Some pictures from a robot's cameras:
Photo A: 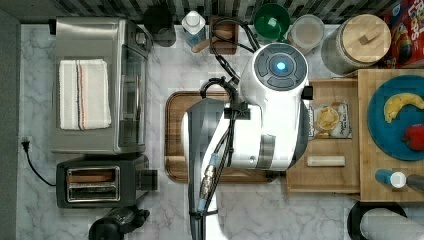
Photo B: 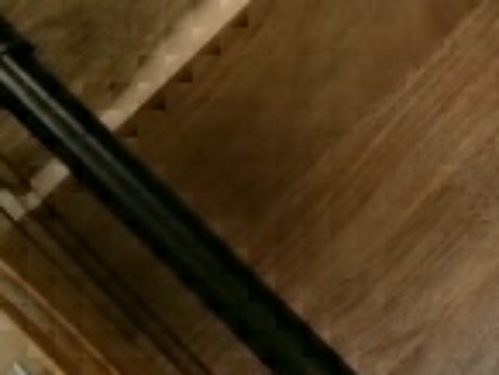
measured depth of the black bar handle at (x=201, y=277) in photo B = 0.385 meters
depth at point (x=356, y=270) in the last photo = 0.447 meters
